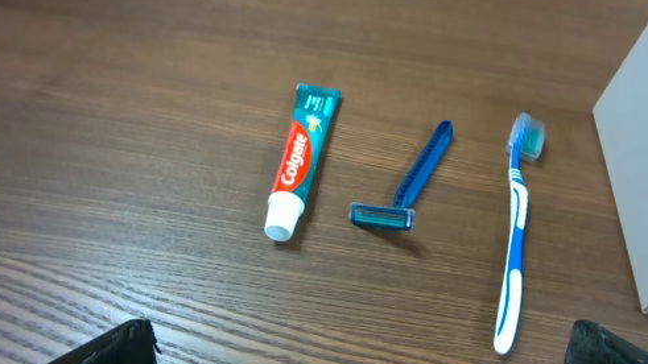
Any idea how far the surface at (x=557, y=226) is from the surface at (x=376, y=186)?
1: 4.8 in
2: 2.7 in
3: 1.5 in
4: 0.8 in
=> 1
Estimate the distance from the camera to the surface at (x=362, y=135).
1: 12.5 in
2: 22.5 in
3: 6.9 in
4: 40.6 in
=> 1
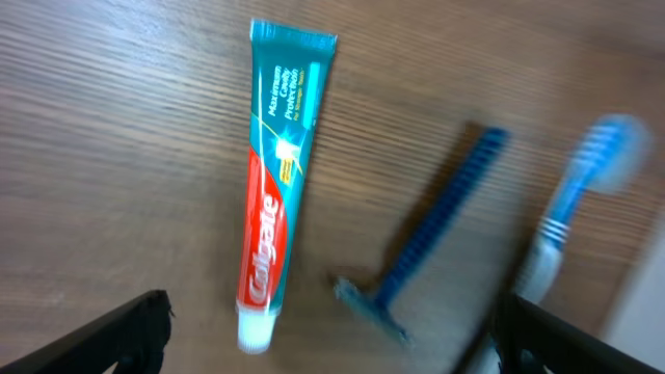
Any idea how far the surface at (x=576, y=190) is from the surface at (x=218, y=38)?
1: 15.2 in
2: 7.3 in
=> 2
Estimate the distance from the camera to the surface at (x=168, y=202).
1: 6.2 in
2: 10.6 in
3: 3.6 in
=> 1
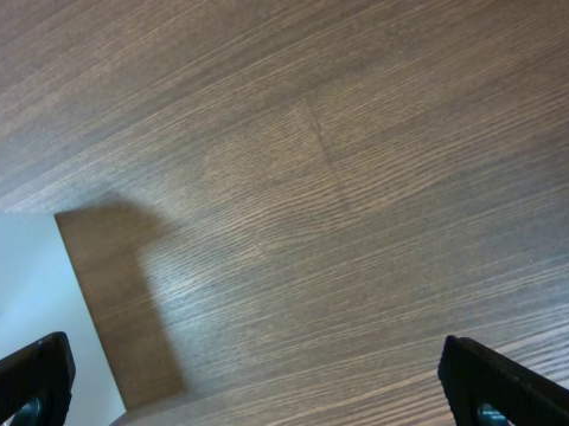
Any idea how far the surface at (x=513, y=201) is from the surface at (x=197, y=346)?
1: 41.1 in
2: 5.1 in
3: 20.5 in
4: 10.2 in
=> 4
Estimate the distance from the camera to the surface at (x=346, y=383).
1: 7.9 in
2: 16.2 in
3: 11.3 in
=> 3
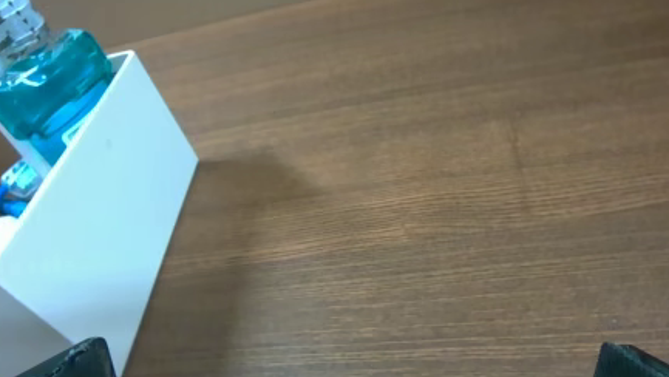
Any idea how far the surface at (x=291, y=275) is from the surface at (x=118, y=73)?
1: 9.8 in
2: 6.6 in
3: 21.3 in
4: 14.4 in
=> 2
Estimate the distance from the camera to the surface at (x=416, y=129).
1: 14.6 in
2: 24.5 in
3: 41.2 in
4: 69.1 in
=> 1
